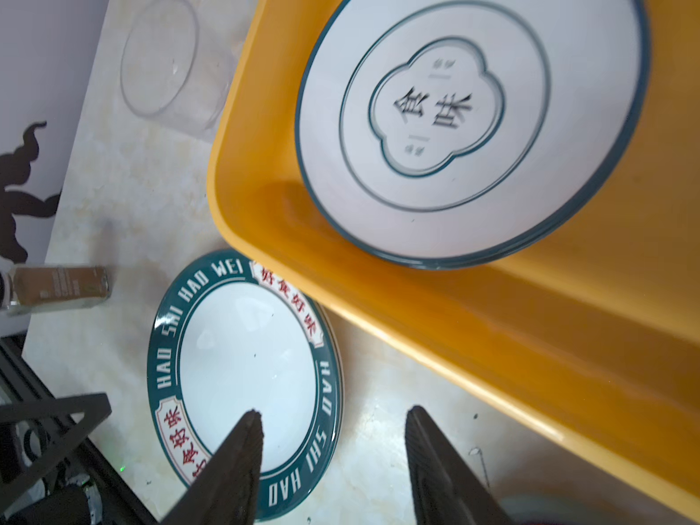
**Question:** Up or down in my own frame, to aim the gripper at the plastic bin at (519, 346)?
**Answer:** Down

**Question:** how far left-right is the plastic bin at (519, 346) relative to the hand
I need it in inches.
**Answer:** Right by 4.4 inches

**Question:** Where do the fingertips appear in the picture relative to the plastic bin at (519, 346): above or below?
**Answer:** Below

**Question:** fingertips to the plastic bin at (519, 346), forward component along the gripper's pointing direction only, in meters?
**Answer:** 0.074 meters

